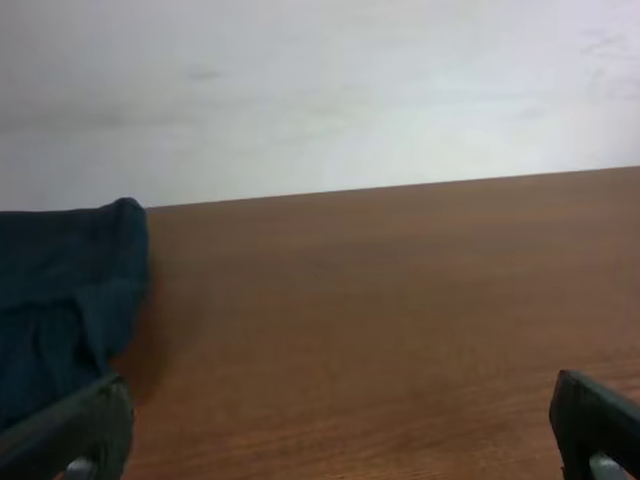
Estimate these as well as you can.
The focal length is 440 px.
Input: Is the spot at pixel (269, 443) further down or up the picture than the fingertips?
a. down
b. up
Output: a.
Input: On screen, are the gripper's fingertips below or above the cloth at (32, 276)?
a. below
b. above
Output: a.
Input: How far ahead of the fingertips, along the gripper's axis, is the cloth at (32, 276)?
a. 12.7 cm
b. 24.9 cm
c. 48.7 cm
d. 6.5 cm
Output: b.
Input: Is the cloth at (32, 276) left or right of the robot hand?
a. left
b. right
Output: a.
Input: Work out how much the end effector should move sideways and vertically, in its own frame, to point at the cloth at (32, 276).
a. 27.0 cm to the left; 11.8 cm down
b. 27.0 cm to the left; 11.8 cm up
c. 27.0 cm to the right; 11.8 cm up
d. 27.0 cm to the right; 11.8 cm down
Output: a.
